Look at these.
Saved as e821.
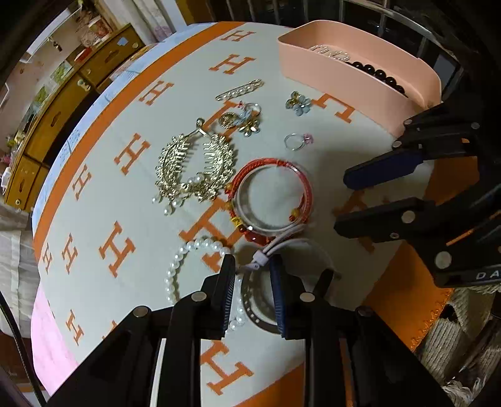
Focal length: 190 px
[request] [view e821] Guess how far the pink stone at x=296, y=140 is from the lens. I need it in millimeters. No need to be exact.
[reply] 152
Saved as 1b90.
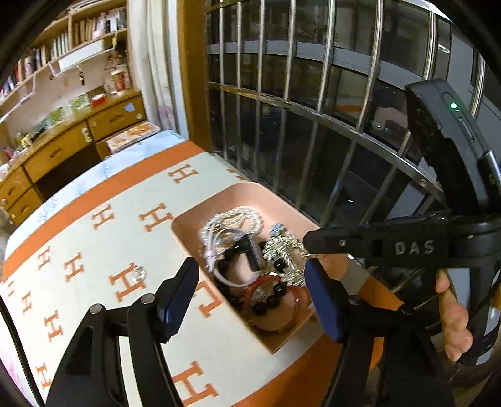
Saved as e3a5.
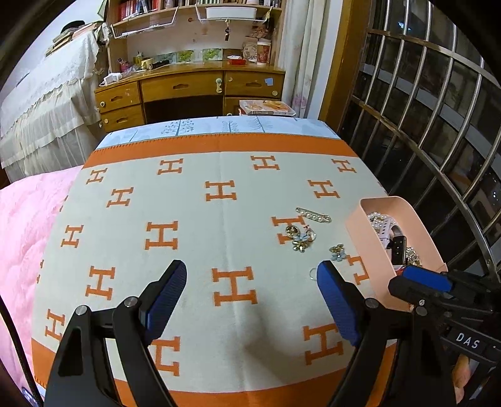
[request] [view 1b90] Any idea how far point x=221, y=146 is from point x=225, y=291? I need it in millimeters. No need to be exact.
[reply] 872
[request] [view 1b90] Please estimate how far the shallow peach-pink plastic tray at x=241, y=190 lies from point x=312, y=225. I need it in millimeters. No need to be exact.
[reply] 109
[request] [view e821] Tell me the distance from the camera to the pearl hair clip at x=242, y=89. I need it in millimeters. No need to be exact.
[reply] 180
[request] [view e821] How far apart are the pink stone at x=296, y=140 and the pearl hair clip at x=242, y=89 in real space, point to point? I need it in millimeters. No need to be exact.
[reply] 93
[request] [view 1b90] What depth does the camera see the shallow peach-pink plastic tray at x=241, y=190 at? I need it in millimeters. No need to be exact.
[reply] 264
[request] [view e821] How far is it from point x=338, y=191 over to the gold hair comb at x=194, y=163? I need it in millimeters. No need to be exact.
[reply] 125
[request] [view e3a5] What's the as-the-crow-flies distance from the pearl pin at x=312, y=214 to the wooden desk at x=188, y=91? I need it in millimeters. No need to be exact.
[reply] 1023
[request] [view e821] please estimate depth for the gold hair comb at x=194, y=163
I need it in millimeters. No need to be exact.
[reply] 165
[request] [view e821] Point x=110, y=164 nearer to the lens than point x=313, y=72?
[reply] No
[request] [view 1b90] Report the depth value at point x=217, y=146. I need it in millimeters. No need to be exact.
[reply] 967
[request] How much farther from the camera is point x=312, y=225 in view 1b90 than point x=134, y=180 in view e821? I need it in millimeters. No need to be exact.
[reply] 32
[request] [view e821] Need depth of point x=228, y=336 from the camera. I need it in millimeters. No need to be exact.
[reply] 123
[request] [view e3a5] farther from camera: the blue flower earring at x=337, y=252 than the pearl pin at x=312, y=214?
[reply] No
